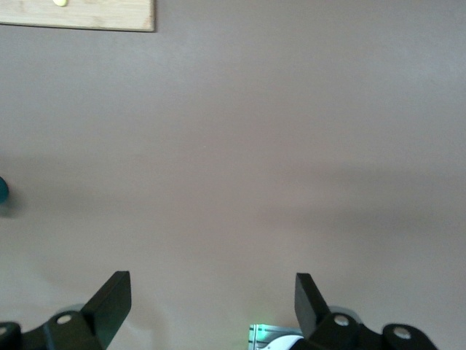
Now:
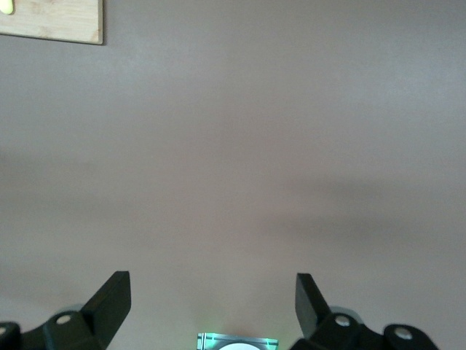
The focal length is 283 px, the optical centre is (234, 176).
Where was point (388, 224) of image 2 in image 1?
[456, 212]
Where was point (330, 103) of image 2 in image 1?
[394, 83]
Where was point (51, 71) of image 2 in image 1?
[102, 62]
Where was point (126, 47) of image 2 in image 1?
[177, 33]
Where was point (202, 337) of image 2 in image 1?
[253, 329]
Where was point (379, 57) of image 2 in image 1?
[453, 28]
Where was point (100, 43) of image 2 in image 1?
[152, 30]
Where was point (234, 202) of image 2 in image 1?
[288, 191]
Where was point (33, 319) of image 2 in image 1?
hidden
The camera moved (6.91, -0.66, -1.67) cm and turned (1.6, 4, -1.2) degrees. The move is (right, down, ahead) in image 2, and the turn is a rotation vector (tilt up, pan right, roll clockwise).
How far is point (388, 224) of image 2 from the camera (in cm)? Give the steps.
Same point in image 1: (456, 212)
Lens distortion: small
Corrected for the turn = (456, 212) rotated by (-1.6, -4, 1.2) degrees = (426, 222)
Parallax in x = 426 − 388 = 38 px
Pixels from centre = 426 − 234 = 192 px
Depth = (focal length × move right − pixels from centre × move ahead) ÷ parallax = (283 × 6.91 − 192 × (-1.67)) ÷ 38 = (1955.53 − (-320.64)) ÷ 38 = 2276.17 ÷ 38 = 59.9 cm
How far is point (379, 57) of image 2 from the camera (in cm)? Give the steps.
Same point in image 1: (453, 28)
Lens distortion: small
Corrected for the turn = (453, 28) rotated by (-1.6, -4, 1.2) degrees = (423, 49)
Parallax in x = 423 − 379 = 44 px
Pixels from centre = 423 − 234 = 189 px
Depth = (focal length × move right − pixels from centre × move ahead) ÷ parallax = (283 × 6.91 − 189 × (-1.67)) ÷ 44 = (1955.53 − (-315.63)) ÷ 44 = 2271.16 ÷ 44 = 51.6 cm
